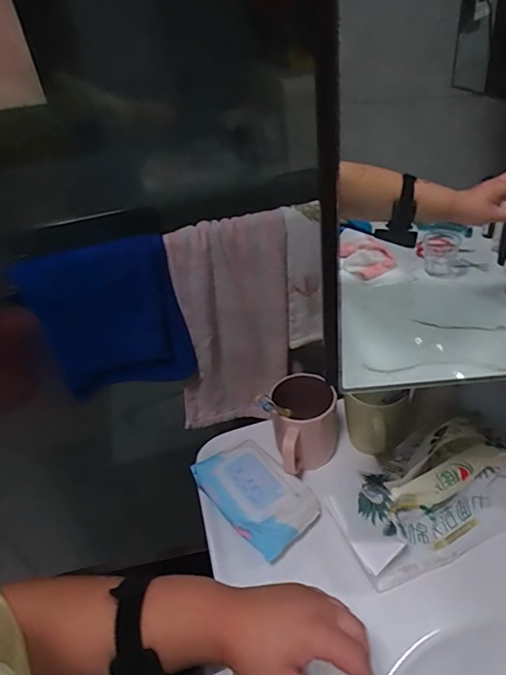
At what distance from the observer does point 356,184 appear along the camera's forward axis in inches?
31.14

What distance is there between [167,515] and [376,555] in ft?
4.93

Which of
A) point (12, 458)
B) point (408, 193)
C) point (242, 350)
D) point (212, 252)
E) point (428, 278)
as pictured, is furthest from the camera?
point (12, 458)

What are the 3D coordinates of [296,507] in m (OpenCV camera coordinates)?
(0.050, 0.195, 0.545)

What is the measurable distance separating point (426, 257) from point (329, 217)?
2.581ft

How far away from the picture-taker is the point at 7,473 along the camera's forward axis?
1744 mm

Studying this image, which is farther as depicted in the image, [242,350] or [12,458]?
[12,458]

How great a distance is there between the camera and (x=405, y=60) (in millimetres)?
1081

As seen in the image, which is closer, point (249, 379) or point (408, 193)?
point (249, 379)

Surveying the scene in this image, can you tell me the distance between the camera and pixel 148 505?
1.81 m

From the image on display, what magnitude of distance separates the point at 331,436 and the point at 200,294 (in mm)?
258

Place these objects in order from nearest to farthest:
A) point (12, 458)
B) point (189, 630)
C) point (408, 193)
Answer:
1. point (189, 630)
2. point (408, 193)
3. point (12, 458)

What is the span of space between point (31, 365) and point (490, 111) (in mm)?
1573

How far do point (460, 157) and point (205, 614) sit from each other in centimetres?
121.2

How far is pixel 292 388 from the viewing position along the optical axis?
62.3 centimetres

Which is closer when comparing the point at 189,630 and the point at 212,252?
the point at 189,630

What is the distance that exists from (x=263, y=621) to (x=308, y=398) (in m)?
0.31

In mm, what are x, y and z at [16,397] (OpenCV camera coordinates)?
(-835, 212, 1682)

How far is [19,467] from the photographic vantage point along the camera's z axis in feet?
5.73

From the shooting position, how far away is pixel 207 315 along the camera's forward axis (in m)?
0.60

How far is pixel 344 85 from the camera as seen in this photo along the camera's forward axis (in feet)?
3.59

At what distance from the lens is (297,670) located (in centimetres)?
33.6

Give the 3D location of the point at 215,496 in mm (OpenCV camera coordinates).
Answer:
(-46, 193, 582)
